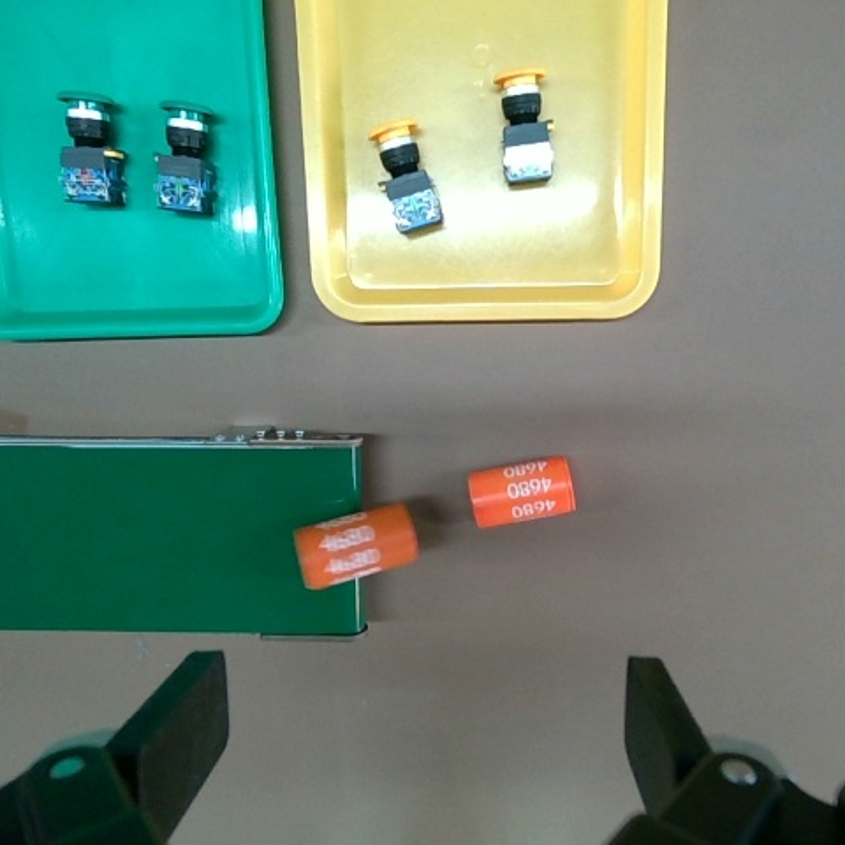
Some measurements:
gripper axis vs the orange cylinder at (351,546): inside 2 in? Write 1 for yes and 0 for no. 0
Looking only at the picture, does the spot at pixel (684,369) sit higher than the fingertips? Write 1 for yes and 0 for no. 1
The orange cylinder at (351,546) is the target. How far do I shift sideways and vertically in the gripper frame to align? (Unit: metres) 0.078 to the left and 0.066 down
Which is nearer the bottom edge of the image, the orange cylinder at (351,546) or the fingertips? the fingertips
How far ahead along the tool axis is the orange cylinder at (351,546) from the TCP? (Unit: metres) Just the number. 0.325
